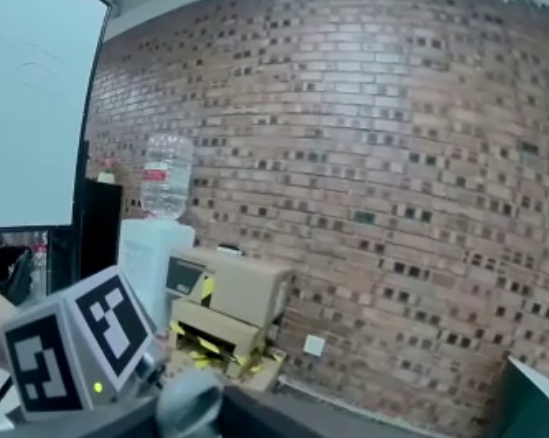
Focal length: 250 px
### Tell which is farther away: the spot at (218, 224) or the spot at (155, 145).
spot at (218, 224)

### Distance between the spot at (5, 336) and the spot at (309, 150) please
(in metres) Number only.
1.28

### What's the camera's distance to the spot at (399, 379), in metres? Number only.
1.06

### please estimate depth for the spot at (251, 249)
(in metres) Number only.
1.31

